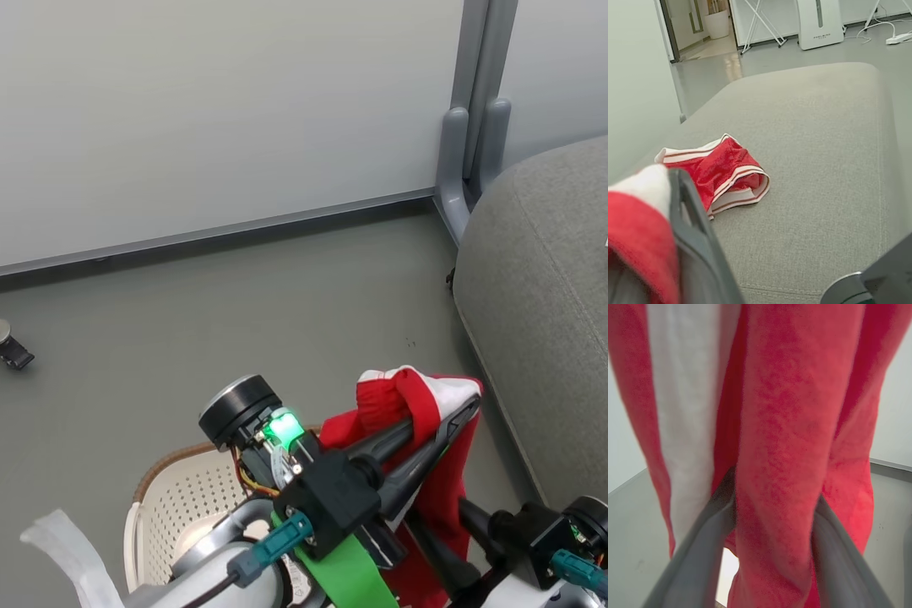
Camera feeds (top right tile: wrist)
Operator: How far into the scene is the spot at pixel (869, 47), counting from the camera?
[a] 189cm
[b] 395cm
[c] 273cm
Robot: [c]
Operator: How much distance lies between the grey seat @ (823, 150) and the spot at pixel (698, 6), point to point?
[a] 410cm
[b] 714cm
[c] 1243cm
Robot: [a]
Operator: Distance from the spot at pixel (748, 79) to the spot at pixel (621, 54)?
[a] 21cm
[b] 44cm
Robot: [b]
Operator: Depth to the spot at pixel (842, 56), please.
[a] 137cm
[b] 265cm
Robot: [b]
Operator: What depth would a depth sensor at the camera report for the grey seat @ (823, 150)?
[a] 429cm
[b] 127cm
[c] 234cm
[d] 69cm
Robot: [d]
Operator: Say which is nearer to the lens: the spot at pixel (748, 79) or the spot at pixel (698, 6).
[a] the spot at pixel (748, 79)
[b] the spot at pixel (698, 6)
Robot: [a]
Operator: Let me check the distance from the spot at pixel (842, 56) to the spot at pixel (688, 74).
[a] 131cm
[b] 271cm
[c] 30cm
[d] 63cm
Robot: [a]
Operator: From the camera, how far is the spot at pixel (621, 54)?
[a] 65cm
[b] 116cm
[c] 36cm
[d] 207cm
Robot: [b]
